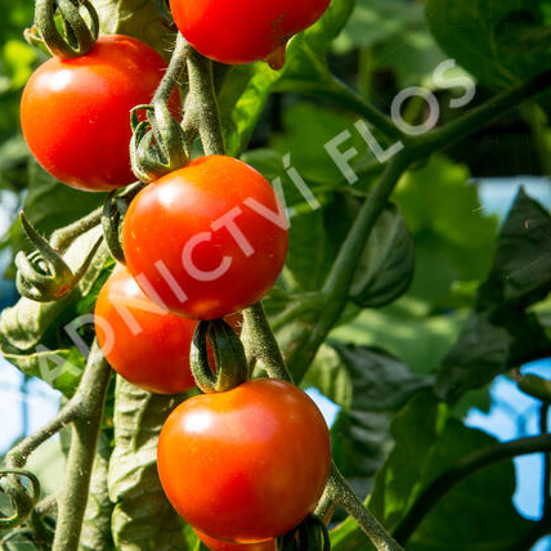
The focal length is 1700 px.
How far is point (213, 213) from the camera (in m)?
0.33
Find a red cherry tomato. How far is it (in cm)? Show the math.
Location: (245, 460)
Opposite edges: (170, 498), (325, 421)
Span in pixels = sqrt((325 - 170)^2 + (498 - 421)^2) = 173 px
Real span ≈ 3.4 cm
Distance = focal length * real span / span in pixels = 1700 * 3.4 / 173 = 33.4 cm
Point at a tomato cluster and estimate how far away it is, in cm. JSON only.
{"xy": [202, 269], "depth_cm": 32.9}
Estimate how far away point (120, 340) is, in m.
0.37
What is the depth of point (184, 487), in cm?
34.3
